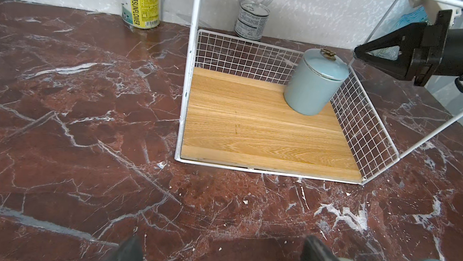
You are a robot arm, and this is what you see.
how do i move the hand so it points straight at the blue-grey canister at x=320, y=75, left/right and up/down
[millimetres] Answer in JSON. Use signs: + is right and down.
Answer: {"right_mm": 161, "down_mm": -2}
